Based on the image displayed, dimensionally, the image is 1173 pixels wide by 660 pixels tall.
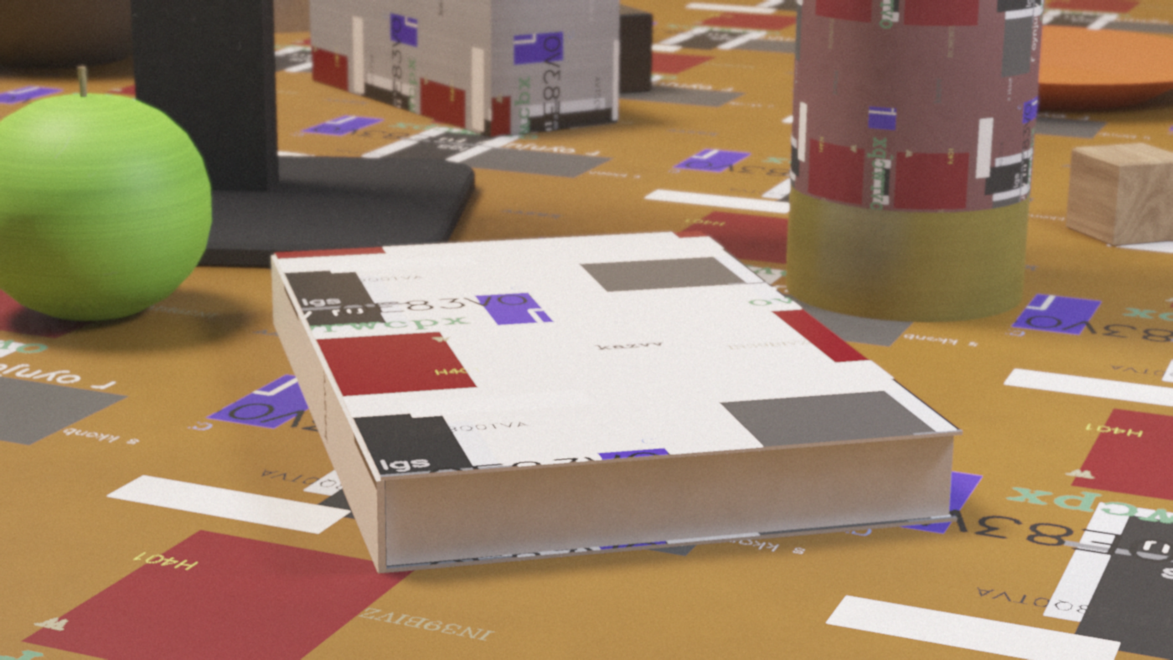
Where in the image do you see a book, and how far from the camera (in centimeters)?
(592, 401), 57.0 centimeters

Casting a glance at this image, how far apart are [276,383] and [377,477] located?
0.159 meters

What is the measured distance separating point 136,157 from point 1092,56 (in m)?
0.742

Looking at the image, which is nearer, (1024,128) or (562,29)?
(1024,128)

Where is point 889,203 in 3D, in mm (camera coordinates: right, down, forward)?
(106, -44, 731)

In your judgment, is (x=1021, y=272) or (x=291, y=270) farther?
(x=1021, y=272)

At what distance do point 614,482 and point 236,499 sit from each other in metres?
0.108

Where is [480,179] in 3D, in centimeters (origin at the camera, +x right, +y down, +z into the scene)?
(-4.9, -6.9, 96.0)

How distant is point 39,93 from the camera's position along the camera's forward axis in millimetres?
1162

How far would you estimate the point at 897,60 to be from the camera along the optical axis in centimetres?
71.7

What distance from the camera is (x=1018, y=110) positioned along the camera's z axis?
0.734 meters

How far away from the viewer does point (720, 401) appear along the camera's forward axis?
57.2cm

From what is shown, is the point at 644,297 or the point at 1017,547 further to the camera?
the point at 644,297

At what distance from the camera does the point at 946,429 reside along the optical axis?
55.2 cm

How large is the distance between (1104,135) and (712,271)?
44.6 cm

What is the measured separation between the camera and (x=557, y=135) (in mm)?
1064

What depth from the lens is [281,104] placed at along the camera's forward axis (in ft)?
3.736

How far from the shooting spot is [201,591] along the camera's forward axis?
507mm
